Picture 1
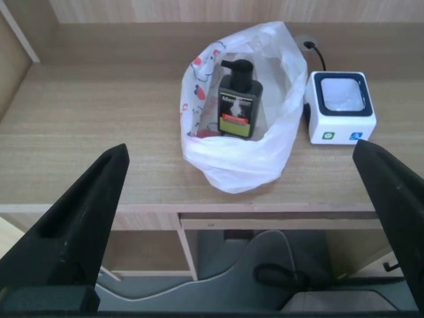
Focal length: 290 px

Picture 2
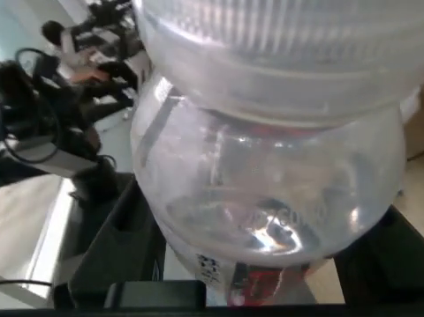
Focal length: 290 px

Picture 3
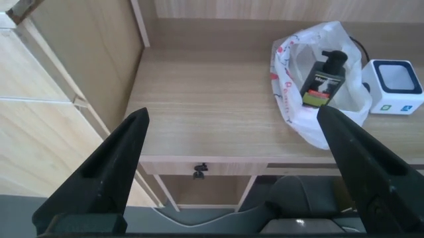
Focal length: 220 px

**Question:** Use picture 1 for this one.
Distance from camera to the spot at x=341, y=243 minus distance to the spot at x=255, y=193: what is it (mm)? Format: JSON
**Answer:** {"answer_mm": 536}

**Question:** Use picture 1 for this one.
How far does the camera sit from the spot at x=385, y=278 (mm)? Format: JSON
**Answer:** {"answer_mm": 1002}

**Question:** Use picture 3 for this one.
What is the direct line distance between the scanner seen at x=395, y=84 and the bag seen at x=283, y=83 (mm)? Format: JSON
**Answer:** {"answer_mm": 242}

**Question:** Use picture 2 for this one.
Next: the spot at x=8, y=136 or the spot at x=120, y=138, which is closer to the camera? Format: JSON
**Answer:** {"answer": "spot at x=8, y=136"}

